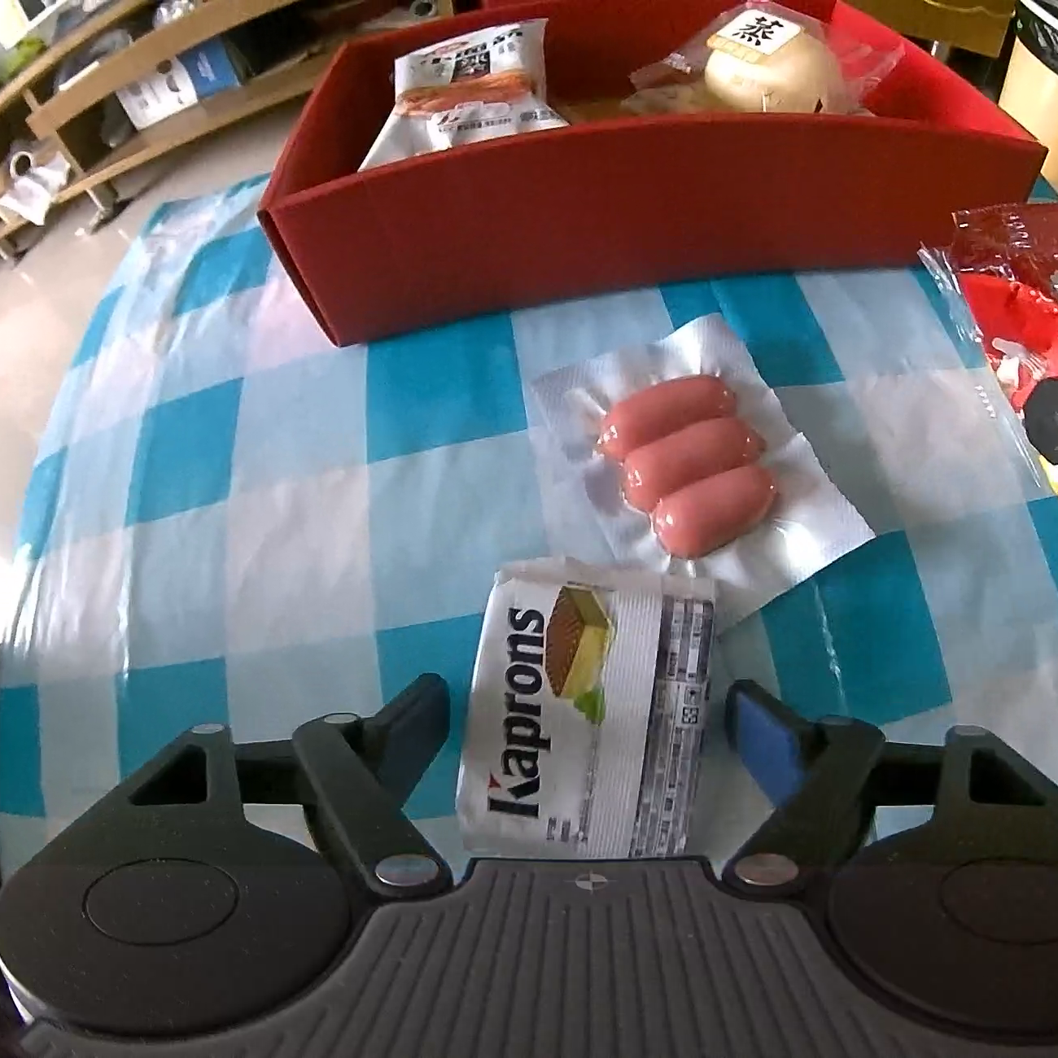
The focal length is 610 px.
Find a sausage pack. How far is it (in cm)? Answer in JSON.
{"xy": [693, 468], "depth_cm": 16.5}
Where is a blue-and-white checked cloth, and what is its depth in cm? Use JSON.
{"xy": [268, 526], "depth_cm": 18.4}
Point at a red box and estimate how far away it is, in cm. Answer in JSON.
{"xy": [612, 203], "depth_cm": 17.0}
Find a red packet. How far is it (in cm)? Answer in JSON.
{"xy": [1050, 313], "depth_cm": 9.4}
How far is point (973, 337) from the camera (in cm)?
19.4
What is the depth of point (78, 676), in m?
0.17
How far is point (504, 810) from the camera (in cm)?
13.5
